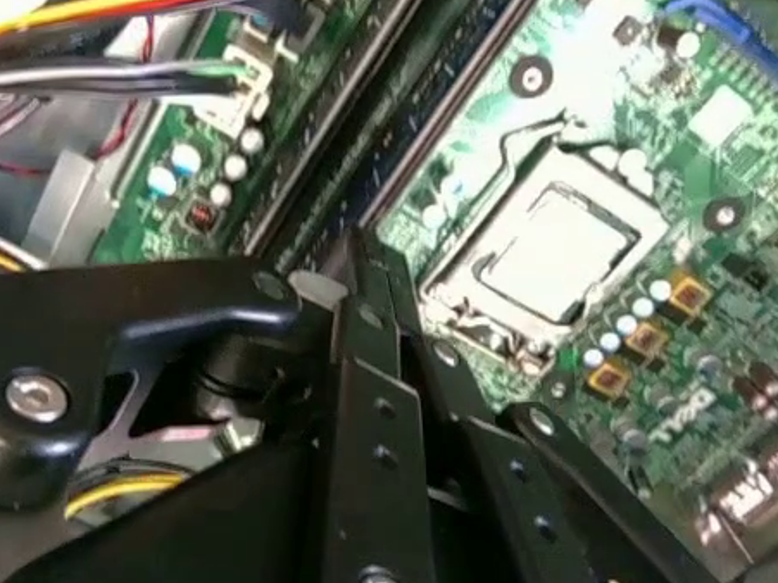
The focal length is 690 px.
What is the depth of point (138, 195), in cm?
20.1
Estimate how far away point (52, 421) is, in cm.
7.2
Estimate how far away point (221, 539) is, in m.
0.072
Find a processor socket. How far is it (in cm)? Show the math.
Pixel: (570, 231)
Endpoints: (461, 337), (618, 179)
Apparent span = √((618 − 461)² + (337 − 179)²) = 223 px
Real span ≈ 6.6 cm
Distance from the camera = focal length × real span / apparent span = 690 × 6.6 / 223 = 20.4 cm
